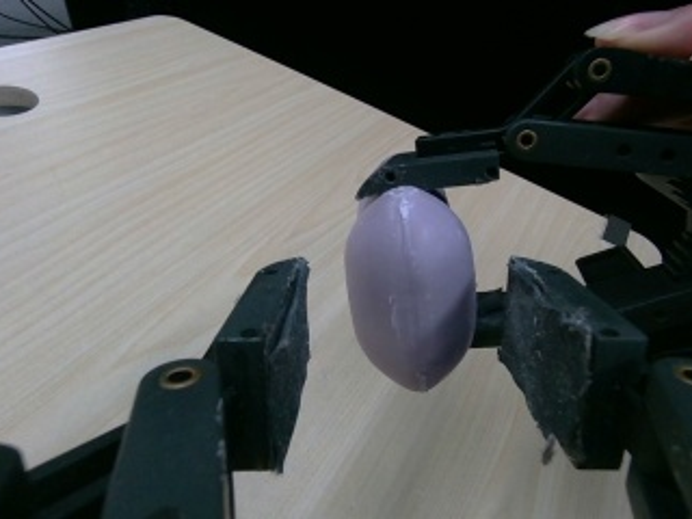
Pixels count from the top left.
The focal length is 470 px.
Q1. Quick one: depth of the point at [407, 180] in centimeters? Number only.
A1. 12.9

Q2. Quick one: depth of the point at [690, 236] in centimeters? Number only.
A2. 12.9

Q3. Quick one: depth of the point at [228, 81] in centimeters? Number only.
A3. 48.9

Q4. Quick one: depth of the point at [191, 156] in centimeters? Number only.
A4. 37.9

